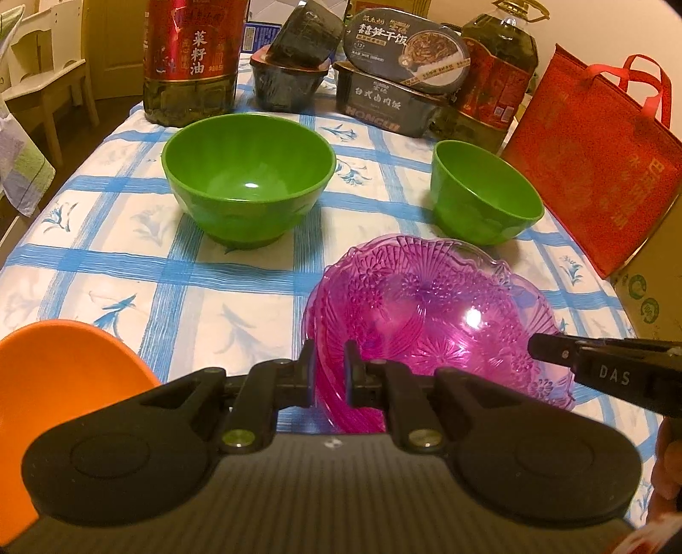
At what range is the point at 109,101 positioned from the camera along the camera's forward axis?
53.59 inches

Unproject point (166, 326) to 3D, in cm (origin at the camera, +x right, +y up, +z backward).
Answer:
(-12.3, -4.2, -20.9)

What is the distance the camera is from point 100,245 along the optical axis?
0.237m

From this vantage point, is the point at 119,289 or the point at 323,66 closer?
the point at 119,289

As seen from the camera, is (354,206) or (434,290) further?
(354,206)

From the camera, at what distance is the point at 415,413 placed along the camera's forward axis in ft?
0.229

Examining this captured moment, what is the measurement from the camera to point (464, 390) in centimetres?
7.9

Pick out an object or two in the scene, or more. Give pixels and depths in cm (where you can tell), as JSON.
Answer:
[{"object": "larger green bowl", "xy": [249, 179], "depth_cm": 31.3}, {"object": "smaller green bowl", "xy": [484, 194]}, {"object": "pink glass-like dish", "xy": [431, 311]}, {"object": "orange bowl", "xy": [64, 384]}]

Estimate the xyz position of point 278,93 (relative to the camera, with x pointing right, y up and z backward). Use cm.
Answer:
(-8.7, 27.8, -44.0)

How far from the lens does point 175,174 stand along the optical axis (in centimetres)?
24.0

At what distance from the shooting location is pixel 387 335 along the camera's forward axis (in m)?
0.228

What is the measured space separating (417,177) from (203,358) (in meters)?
0.353

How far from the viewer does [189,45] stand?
31.0cm

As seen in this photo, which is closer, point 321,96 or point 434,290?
point 434,290

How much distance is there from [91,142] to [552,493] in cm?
171.0

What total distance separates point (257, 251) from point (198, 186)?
0.295ft

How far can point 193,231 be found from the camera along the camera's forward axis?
27.3 centimetres

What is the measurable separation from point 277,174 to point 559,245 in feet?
1.386
